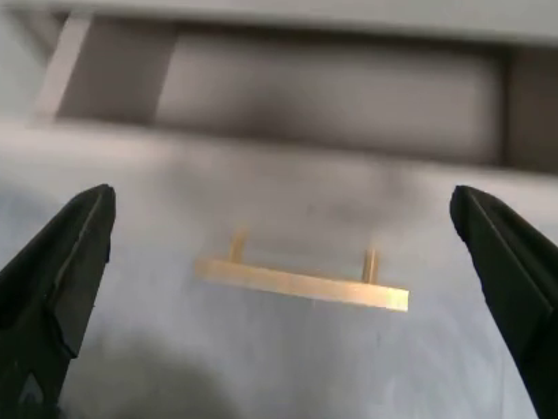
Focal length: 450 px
Which of the surface at [187, 348] and the surface at [328, 0] is at the front, depth-wise?
Answer:
the surface at [328, 0]
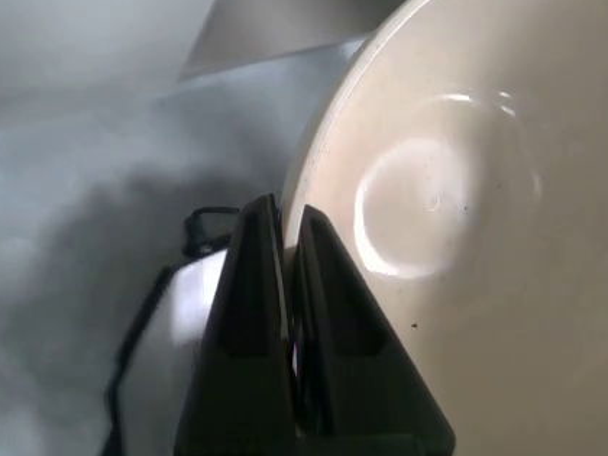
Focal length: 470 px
Which of the surface at [563, 222] and the surface at [219, 180] is at the front, depth-wise?
Answer:
the surface at [563, 222]
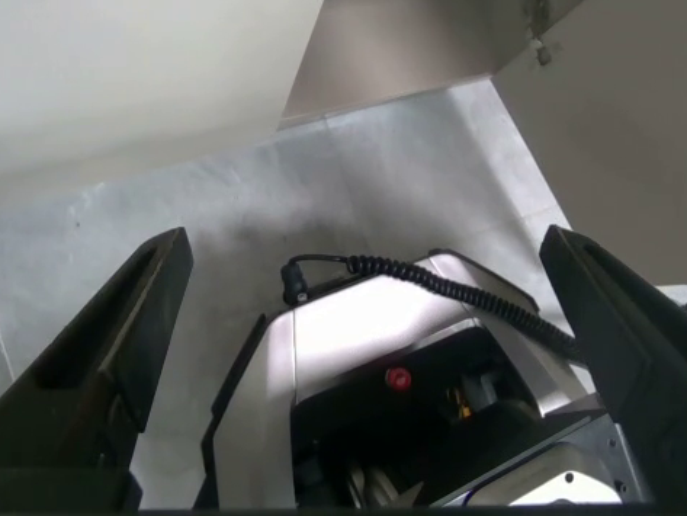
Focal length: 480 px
Which of the surface at [198, 106] and the surface at [134, 224] is at the front, depth-wise?
Answer:
the surface at [198, 106]
